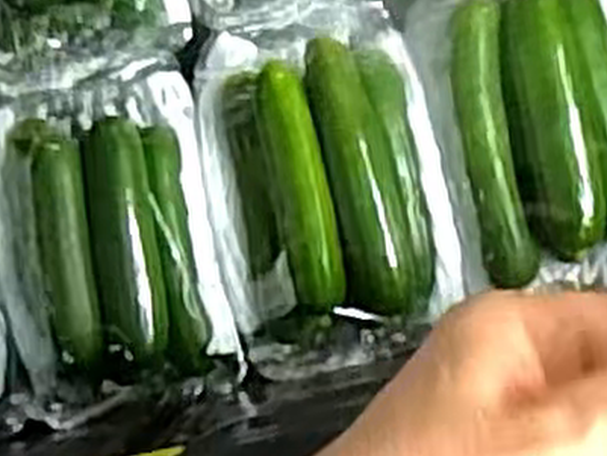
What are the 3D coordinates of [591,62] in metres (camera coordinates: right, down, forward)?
(0.141, -0.081, 0.566)

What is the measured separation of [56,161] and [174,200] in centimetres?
6.1

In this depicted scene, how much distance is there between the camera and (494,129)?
1.842 feet

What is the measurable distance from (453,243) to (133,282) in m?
0.156

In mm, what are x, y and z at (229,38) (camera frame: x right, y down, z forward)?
(-38, -97, 596)

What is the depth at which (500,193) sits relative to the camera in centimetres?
56.2

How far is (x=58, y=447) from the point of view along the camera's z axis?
0.593 metres

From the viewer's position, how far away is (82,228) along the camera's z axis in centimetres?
56.0

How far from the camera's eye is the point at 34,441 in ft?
1.946

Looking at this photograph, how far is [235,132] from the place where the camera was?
59.5 cm

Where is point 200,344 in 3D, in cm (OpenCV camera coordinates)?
(-5.0, 5.7, 57.6)

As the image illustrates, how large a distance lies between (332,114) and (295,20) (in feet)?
0.234

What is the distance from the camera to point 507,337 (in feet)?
0.921

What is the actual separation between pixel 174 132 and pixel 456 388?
350mm

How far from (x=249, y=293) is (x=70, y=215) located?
0.097 m

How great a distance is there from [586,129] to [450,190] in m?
0.072

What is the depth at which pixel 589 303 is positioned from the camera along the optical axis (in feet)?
0.990

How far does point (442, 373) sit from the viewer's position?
0.890 feet
